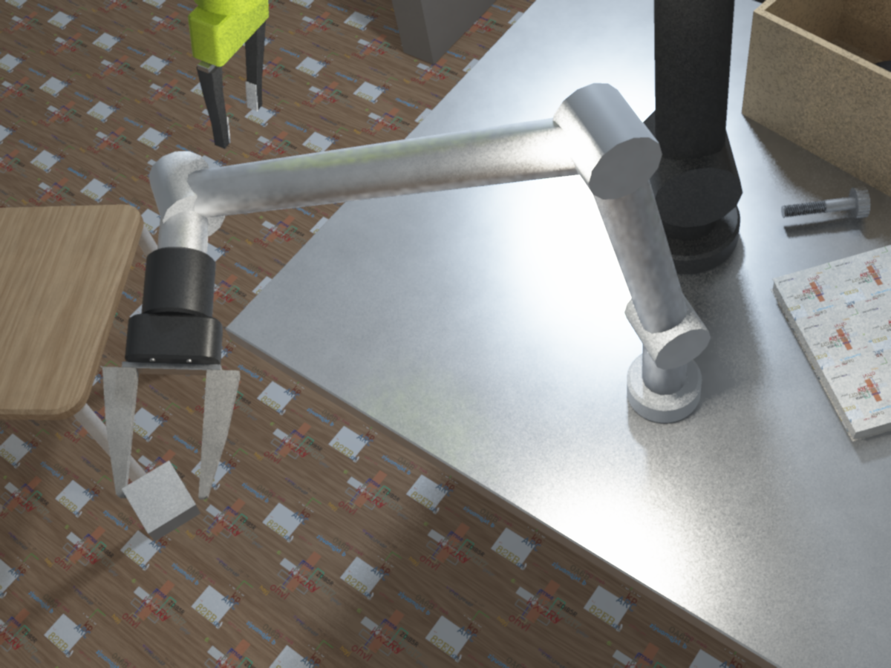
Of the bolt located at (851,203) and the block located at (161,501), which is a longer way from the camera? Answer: The bolt.
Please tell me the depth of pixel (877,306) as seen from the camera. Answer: About 1.2 m.
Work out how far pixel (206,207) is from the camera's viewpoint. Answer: About 1.0 m.
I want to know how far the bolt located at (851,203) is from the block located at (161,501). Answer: About 0.9 m.
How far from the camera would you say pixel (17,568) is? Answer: About 2.0 m.
